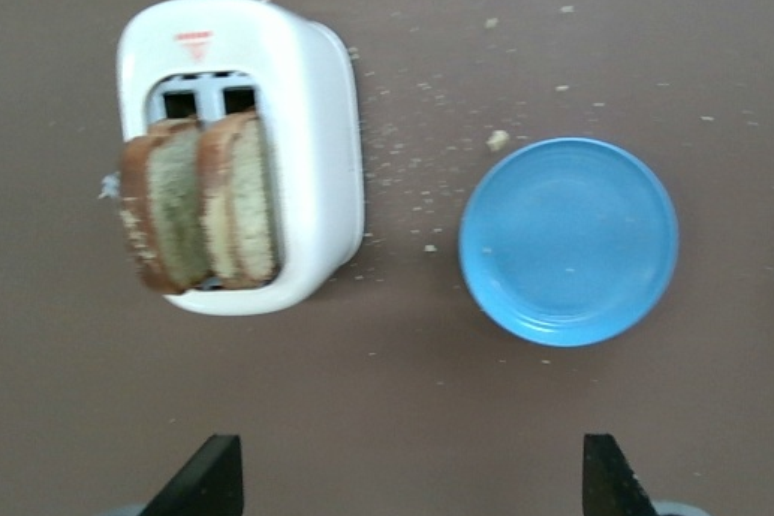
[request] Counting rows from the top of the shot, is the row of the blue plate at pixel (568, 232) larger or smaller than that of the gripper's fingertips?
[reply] smaller
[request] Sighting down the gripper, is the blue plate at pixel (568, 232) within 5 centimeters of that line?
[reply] no
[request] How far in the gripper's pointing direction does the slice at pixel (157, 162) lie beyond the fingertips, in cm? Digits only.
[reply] 18.6
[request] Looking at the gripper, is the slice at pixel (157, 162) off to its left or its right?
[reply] left
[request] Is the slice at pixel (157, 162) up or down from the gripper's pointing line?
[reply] up
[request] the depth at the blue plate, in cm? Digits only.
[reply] 55.4
